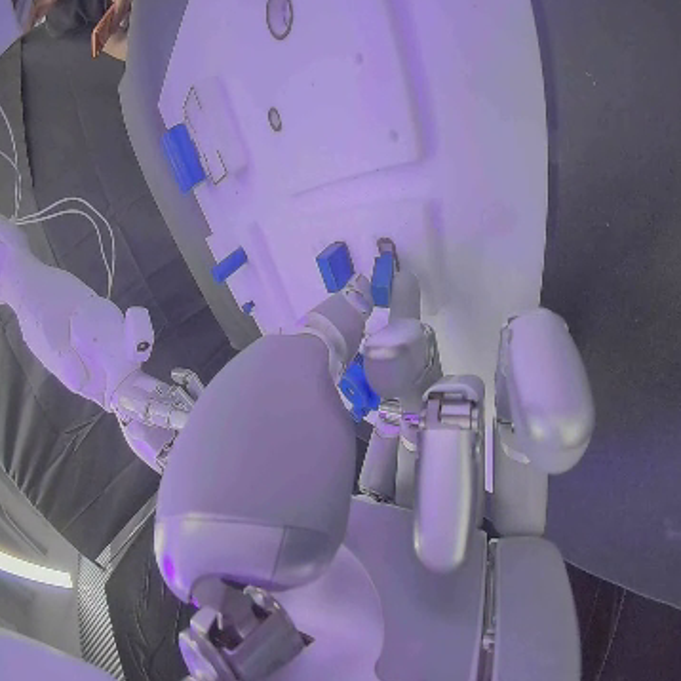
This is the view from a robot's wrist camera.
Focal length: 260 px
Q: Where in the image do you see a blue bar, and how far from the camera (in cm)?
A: (231, 267), 25 cm
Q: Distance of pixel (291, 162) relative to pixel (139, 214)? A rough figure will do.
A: The real-world distance between pixel (139, 214) and pixel (291, 162) is approximately 98 cm.
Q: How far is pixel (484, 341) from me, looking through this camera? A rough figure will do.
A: The camera sees pixel (484, 341) at a depth of 13 cm.
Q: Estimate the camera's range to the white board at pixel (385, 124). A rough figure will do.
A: The distance from the camera to the white board at pixel (385, 124) is 10 cm.
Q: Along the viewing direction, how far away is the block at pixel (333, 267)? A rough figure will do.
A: The camera sees the block at pixel (333, 267) at a depth of 15 cm.
